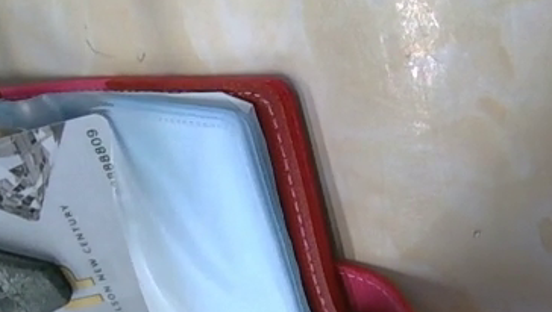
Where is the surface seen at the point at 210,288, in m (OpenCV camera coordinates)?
(-0.016, 0.033, 0.164)

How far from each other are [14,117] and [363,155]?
0.349ft

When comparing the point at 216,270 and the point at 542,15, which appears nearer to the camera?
the point at 542,15

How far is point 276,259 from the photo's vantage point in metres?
0.140

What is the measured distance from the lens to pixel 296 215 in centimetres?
13.6

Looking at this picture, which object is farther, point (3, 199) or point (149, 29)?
point (3, 199)

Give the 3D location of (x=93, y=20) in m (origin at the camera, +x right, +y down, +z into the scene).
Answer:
(-0.041, -0.030, 0.163)

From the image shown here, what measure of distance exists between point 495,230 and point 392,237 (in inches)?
0.92

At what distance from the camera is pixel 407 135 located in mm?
115

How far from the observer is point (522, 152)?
10.1 cm

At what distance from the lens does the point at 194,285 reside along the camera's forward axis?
16.8 cm

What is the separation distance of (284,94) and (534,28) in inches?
1.98

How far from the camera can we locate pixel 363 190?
128 mm

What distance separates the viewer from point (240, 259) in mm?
149

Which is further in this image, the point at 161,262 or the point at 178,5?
the point at 161,262

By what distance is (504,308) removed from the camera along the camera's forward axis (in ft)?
0.380

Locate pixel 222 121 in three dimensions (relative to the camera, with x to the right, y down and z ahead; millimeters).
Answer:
(-10, -6, 132)

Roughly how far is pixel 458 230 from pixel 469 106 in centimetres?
2.5

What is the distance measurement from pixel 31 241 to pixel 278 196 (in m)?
0.080

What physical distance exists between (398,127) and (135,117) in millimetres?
64

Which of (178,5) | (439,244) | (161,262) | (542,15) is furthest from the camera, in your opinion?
(161,262)

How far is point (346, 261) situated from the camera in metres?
0.140

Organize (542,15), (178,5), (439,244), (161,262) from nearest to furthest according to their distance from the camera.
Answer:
1. (542,15)
2. (439,244)
3. (178,5)
4. (161,262)
